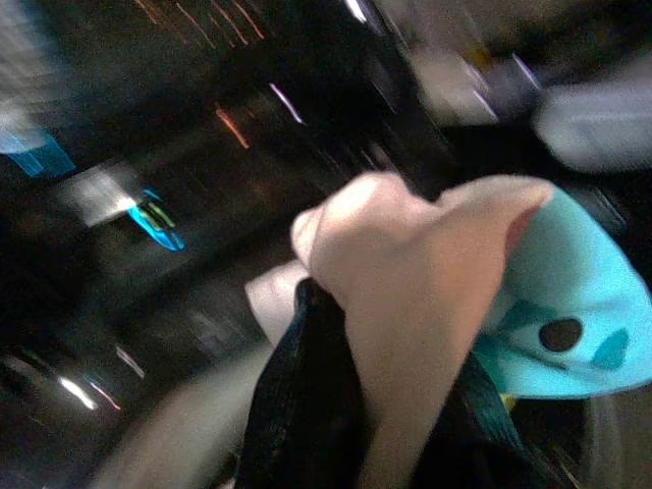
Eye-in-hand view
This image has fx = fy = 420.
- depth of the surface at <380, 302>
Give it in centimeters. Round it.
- 6cm.
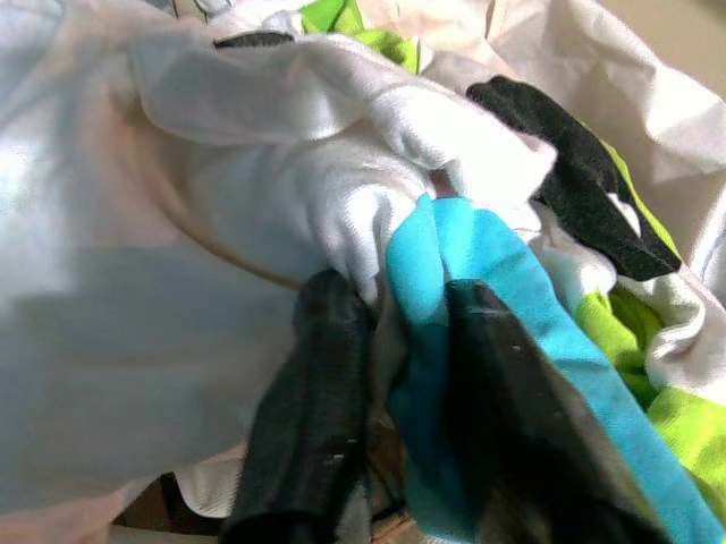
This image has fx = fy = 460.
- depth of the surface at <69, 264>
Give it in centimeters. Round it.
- 12cm.
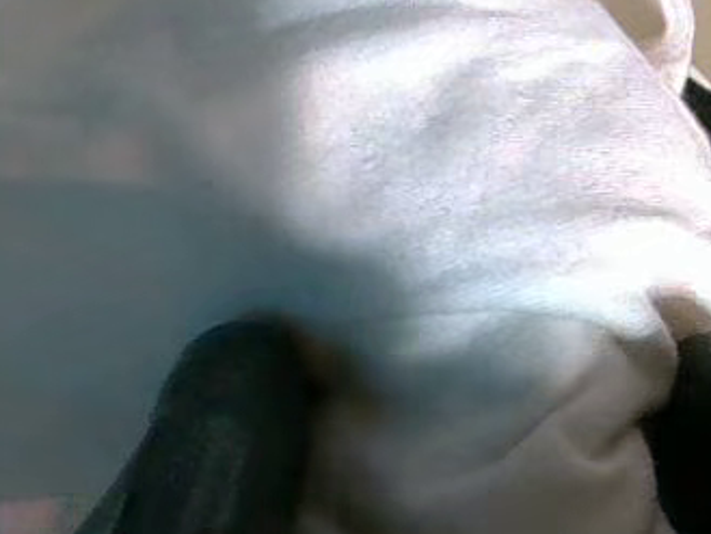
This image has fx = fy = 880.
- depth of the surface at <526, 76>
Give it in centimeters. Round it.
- 10cm.
